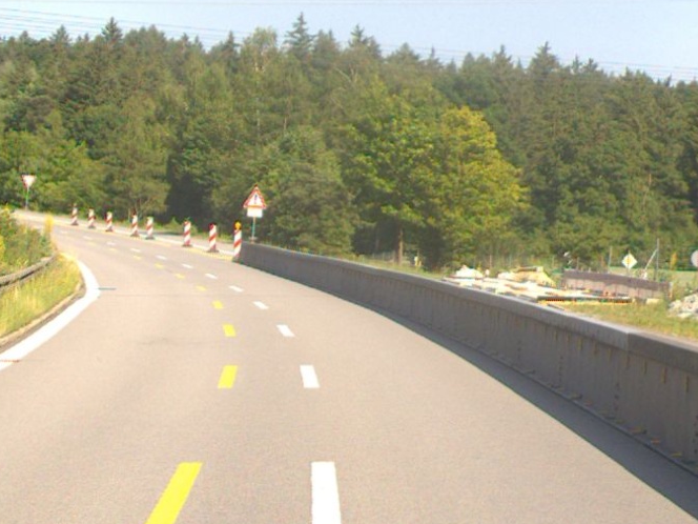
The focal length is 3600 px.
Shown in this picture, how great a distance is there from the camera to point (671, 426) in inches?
1086

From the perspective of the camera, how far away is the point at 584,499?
20.7m

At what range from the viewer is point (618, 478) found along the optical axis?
22326mm

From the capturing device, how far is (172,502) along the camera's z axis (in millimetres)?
20190

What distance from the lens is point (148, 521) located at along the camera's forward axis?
1911cm

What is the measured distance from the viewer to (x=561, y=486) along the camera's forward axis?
71.0 ft

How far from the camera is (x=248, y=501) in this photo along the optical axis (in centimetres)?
2026

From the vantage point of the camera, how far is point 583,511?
1980 centimetres

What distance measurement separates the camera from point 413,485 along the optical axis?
71.5 ft
